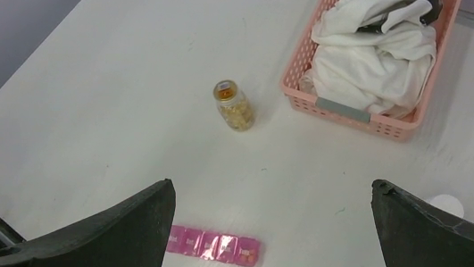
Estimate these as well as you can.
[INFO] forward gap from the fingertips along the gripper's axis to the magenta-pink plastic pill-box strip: 133 mm.
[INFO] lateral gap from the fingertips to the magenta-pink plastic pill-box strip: Left 124 mm.
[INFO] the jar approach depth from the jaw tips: 298 mm.
